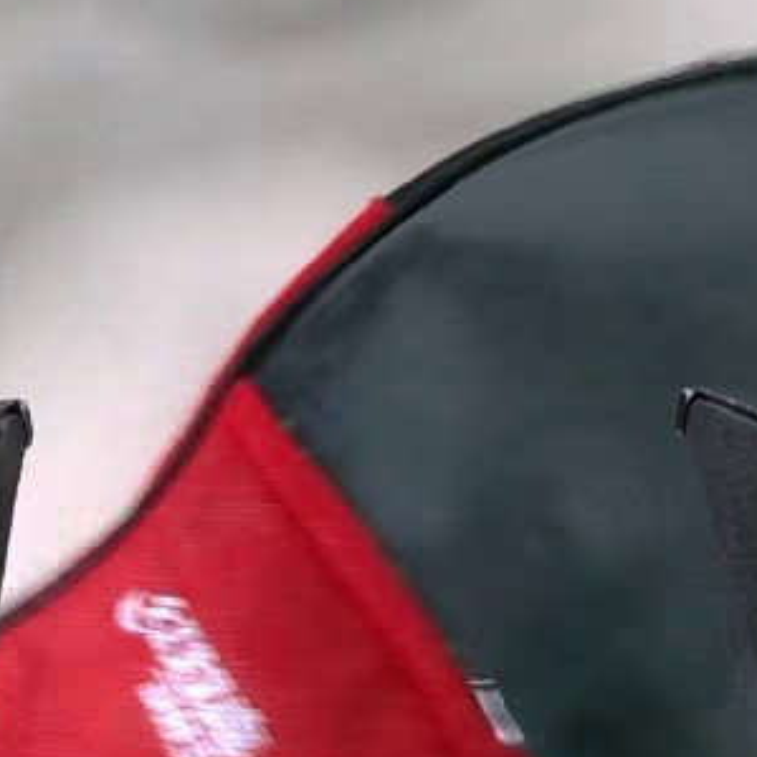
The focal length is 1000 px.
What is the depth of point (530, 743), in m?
0.167
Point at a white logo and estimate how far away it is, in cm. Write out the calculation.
Position in the image: (206, 725)
Opposite edges: (140, 700), (218, 663)
Size in the image = √((218 - 140)² + (700 - 663)²) = 86 px
Actual size ≈ 1.6 cm
Depth = focal length · actual size / size in the image = 1000 · 1.6 / 86 = 18.6 cm
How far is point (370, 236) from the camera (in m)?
0.230
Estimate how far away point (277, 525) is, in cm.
19.4
